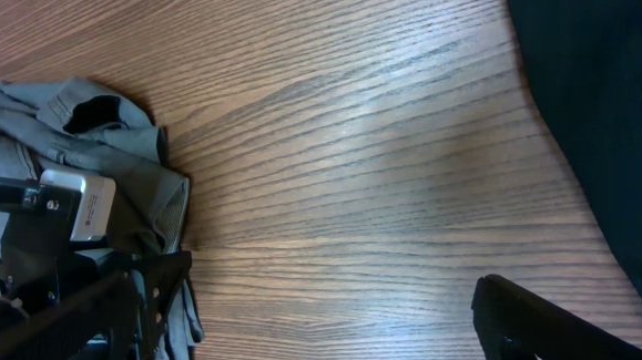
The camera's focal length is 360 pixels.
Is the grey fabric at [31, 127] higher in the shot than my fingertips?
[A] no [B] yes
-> B
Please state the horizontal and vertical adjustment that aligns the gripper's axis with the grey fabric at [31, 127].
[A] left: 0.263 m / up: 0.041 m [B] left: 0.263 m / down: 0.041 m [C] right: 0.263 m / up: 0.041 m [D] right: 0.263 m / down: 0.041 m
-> B
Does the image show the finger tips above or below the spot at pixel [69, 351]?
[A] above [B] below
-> A
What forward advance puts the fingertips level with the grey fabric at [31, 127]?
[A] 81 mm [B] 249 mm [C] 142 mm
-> B
